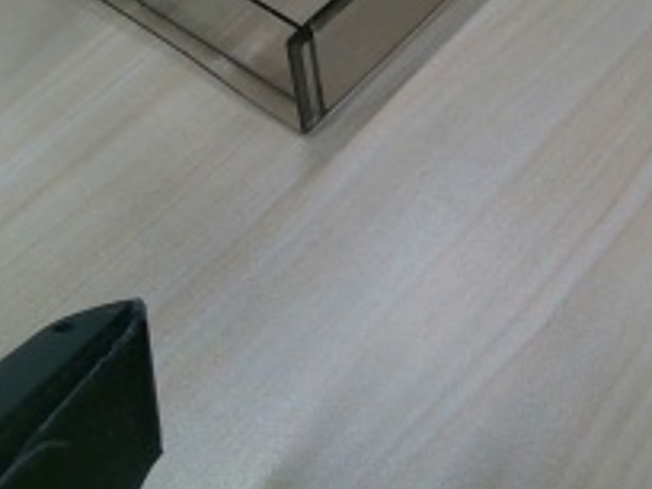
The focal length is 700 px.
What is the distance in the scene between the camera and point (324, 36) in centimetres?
15.3

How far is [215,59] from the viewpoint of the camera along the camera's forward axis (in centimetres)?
19.0

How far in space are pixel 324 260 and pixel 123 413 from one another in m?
0.08

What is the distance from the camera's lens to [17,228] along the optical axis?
0.17 meters

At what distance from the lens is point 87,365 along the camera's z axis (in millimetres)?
78

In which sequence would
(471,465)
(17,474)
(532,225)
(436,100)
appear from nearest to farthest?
(17,474) < (471,465) < (532,225) < (436,100)

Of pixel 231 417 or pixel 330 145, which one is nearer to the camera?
pixel 231 417

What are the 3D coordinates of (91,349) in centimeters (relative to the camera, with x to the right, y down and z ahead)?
(-2.6, 1.2, 8.0)

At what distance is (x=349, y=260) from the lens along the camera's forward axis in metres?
0.16

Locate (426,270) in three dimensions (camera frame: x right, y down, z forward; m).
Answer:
(0.023, 0.006, 0.153)

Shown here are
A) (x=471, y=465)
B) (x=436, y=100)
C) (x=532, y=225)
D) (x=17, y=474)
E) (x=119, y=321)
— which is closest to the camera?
(x=17, y=474)

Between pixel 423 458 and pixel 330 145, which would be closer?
pixel 423 458

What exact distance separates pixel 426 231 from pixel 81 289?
7.8 centimetres

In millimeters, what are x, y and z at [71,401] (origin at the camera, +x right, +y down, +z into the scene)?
(-26, 16, 74)

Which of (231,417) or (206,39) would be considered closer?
(231,417)

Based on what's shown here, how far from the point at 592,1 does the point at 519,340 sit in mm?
103

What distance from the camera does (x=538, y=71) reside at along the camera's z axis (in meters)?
0.18

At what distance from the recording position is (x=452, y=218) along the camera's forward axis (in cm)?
15.9

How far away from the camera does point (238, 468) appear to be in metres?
0.14

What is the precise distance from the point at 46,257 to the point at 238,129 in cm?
5.4

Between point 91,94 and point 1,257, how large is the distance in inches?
1.92

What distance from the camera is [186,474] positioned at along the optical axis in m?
0.14

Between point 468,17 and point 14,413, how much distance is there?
0.523 ft
